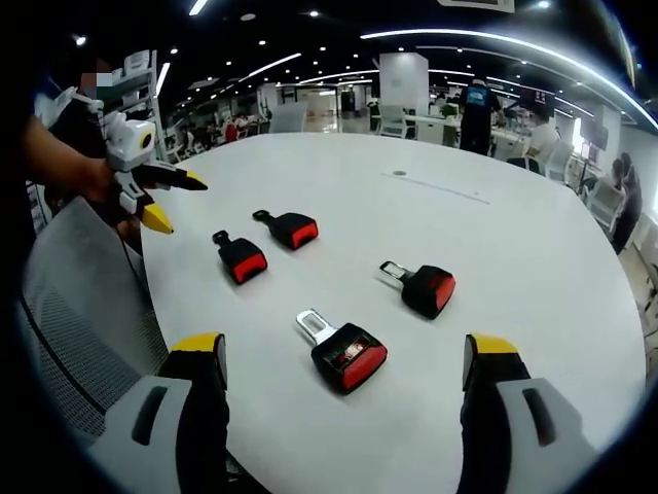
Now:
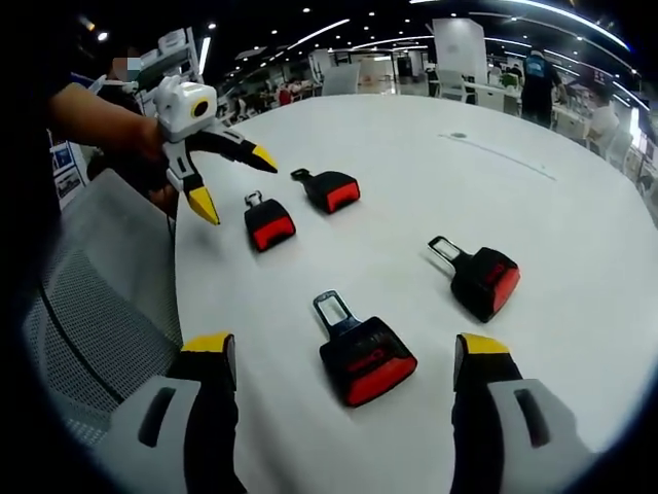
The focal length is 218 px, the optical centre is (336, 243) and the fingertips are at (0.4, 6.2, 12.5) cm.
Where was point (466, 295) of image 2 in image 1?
[414, 301]
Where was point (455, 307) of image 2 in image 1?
[406, 311]
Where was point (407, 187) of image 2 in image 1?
[357, 224]
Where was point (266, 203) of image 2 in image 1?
[237, 242]
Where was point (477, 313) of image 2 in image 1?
[425, 313]
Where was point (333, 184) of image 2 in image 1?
[296, 225]
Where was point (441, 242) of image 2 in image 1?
[390, 265]
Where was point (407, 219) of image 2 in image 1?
[359, 250]
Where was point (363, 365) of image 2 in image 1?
[348, 357]
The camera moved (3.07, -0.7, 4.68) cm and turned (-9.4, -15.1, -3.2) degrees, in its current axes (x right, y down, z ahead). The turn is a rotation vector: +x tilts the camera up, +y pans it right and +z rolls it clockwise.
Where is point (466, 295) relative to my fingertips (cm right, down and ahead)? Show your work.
Same point in image 1: (414, 301)
Lens distortion: too large to triangulate
Depth by eye ≈ 14.3 cm
Right of the camera ≈ 10.0 cm
Down from the camera ≈ 4.1 cm
From the fingertips = (right, down, depth) − fingertips = (10.0, 4.1, 14.3) − (0.4, 6.2, 12.5) = (9.6, -2.1, 1.8) cm
Is that point where the fingertips would close? no
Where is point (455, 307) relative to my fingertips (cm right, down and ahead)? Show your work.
Same point in image 1: (406, 311)
Lens distortion: noticeable, but triangulation still works here
Without the rotation = (406, 311) rotated by (9.4, 15.1, 3.2) degrees = (469, 285)
Shift in y = 285 − 307 = -22 px
Pixels from centre = 285 − 243 = 42 px
Depth = (focal length × move down − pixels from centre × move ahead) ÷ shift = (218 × (-0.7) − 42 × 4.68) ÷ (-22) = (-152.6 − 196.56) ÷ (-22) = -349.16 ÷ (-22) = 15.9 cm
Right of the camera ≈ 10.1 cm
Down from the camera ≈ 5.4 cm
From the fingertips = (right, down, depth) − fingertips = (10.1, 5.4, 15.9) − (0.4, 6.2, 12.5) = (9.7, -0.8, 3.4) cm
Is that point where the fingertips would close? no
